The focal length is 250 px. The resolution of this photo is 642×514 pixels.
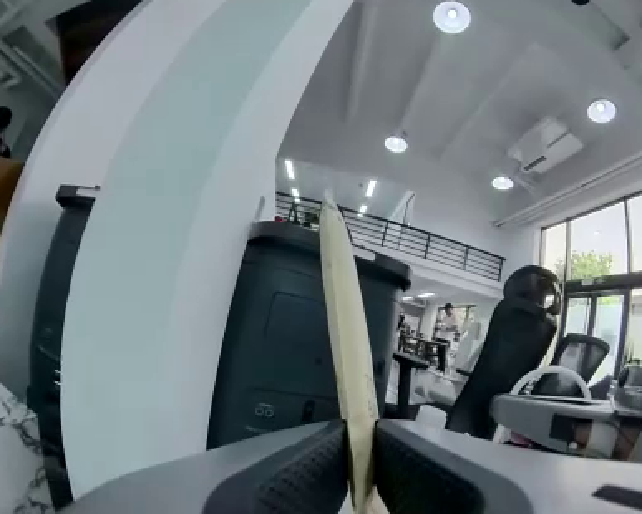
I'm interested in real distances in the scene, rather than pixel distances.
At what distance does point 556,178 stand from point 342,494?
6.900 metres

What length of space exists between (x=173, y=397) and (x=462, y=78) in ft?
19.591

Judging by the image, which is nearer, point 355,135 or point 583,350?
point 583,350

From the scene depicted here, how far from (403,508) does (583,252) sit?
21.965 feet

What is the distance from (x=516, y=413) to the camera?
14.2 centimetres

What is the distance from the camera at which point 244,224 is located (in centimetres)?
53.7

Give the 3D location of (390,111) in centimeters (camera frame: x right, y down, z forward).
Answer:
(149.4, -341.0, 540.3)

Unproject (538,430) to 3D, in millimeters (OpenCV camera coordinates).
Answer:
(162, 126, 116)

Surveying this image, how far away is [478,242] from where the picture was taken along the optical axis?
20.311 ft

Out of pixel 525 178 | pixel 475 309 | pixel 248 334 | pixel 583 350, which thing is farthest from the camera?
pixel 475 309

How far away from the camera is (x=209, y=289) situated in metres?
0.429

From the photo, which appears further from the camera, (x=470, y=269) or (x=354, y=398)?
(x=470, y=269)

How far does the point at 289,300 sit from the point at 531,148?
19.925 feet

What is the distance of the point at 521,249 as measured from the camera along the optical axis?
213.98 inches

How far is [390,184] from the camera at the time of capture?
6301mm

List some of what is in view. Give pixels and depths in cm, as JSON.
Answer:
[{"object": "package", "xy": [344, 350], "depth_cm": 10.4}]

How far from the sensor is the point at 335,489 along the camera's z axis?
78mm

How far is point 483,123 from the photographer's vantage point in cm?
452.4
